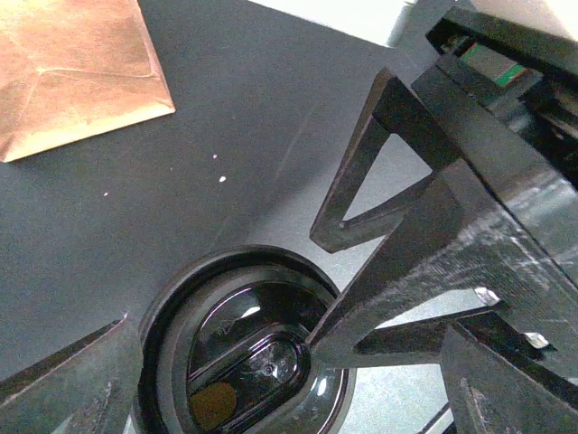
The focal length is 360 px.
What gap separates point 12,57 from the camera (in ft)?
0.557

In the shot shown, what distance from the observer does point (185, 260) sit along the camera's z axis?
241mm

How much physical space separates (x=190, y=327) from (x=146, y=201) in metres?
0.138

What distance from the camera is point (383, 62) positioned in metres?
0.276

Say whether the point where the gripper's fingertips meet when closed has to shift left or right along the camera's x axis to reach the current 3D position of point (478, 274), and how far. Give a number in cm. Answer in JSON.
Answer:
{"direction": "right", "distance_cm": 3.6}

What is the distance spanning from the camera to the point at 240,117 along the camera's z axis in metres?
0.258

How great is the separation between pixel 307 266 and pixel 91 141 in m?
0.185

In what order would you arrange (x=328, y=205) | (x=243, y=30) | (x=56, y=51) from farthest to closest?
(x=243, y=30) → (x=56, y=51) → (x=328, y=205)

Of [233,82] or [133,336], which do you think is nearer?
[133,336]

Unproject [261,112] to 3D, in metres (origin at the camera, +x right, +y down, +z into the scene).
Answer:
(-0.021, -0.079, 0.260)

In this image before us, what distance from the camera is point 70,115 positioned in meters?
0.224

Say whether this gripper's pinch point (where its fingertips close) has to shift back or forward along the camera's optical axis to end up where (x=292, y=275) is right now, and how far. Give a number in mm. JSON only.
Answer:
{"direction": "forward", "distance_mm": 56}

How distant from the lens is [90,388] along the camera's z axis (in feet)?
0.239

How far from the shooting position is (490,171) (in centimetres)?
6.4

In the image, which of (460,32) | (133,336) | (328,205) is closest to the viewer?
(133,336)

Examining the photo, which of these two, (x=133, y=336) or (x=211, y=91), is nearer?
(x=133, y=336)

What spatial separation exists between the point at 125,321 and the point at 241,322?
65 millimetres

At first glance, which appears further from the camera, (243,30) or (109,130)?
(243,30)

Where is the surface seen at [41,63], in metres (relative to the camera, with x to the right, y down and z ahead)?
(-0.128, -0.081, 0.181)

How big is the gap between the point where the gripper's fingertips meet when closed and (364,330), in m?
0.021

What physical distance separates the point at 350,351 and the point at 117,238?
18.9cm

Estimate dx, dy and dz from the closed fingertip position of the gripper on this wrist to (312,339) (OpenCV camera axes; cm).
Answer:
(0.7, 0.6, 2.1)

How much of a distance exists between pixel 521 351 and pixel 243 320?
9.8cm

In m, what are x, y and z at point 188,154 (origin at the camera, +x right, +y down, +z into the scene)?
(-0.072, -0.047, 0.251)

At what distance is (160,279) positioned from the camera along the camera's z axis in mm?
238

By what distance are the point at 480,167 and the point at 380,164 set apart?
204 millimetres

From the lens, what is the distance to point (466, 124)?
77 millimetres
